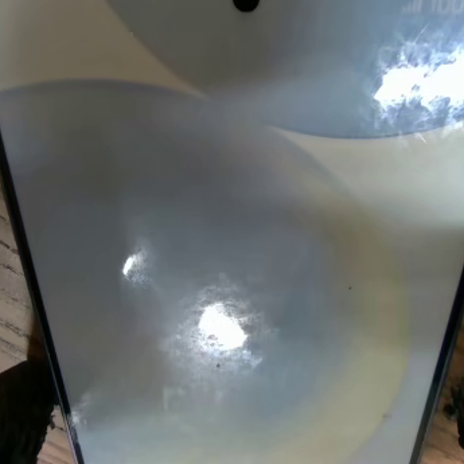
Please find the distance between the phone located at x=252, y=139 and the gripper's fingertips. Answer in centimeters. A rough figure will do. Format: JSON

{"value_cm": 5}

